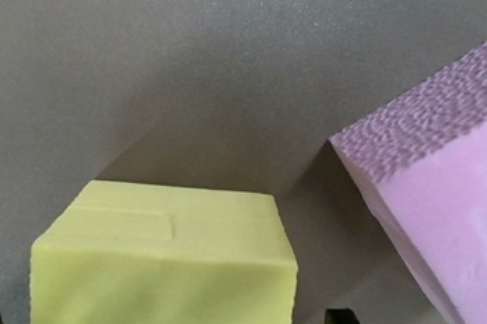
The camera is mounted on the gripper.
<question>If this picture were projected onto a translucent screen, which side would the yellow foam cube located at (164, 285) be on for someone watching from behind it: left or right?
A) left B) right</question>
<answer>B</answer>
<question>Which way should I slide the crop box to centre the yellow foam cube located at (164, 285), left or right?
A) left B) right</question>
<answer>A</answer>
